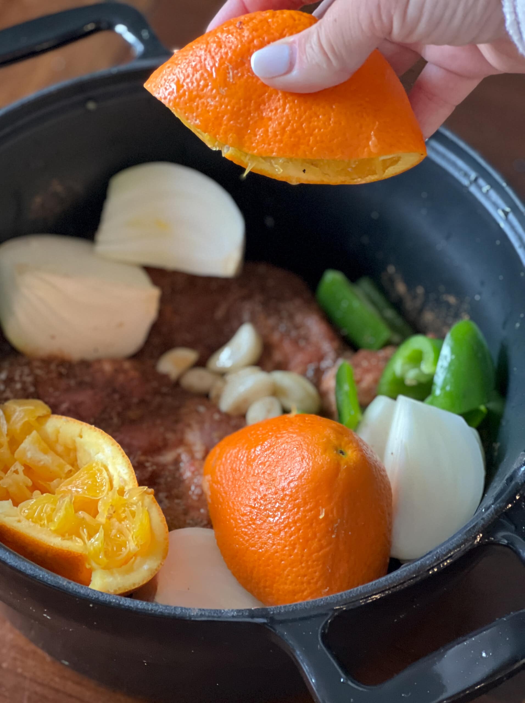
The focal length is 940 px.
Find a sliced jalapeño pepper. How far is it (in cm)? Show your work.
Pixel: (464, 373)
Edge pixels: (466, 320), (467, 420)
Apparent size = sqrt((467 - 466)**2 + (420 - 320)**2) = 100 px
Actual size ~ 4.0 cm
Depth = focal length * actual size / apparent size = 940 * 4.0 / 100 = 37.6 cm
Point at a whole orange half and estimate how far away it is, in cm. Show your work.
Pixel: (289, 119)
Edge pixels: (160, 67), (424, 153)
Apparent size = sqrt((424 - 160)**2 + (153 - 67)**2) = 278 px
Actual size ~ 8.7 cm
Depth = focal length * actual size / apparent size = 940 * 8.7 / 278 = 29.4 cm
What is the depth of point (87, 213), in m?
0.452
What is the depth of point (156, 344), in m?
0.447
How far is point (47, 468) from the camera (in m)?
0.329
